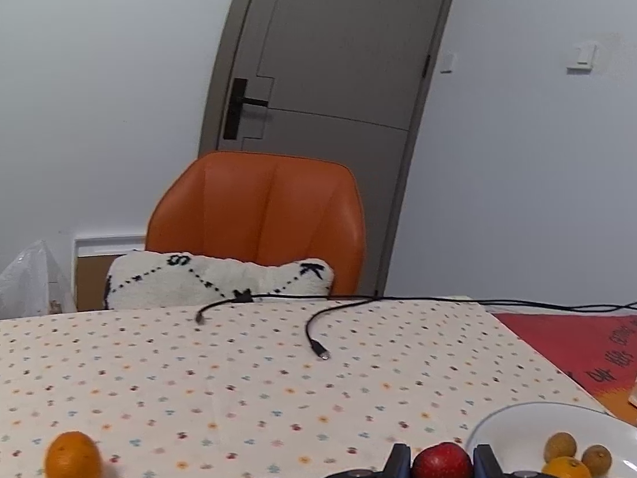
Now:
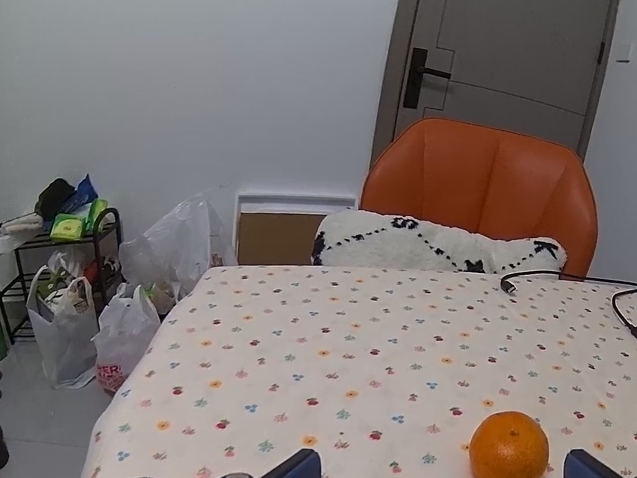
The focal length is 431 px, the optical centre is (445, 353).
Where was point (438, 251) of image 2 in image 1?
[207, 284]
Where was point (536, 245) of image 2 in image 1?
[302, 267]
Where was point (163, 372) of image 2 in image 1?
out of view
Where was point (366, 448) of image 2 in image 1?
[9, 463]
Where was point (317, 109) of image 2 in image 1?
[143, 148]
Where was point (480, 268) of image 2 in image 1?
[249, 296]
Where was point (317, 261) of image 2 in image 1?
[106, 304]
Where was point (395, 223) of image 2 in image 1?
[170, 261]
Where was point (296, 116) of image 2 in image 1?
[125, 156]
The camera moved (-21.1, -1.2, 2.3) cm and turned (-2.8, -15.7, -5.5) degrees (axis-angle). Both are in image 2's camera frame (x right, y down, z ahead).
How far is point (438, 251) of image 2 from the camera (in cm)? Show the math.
In image 1: (207, 284)
Lens distortion: too large to triangulate
Depth ~ 78.6 cm
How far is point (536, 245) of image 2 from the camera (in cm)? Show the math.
In image 1: (302, 267)
Lens distortion: too large to triangulate
Depth ~ 79.9 cm
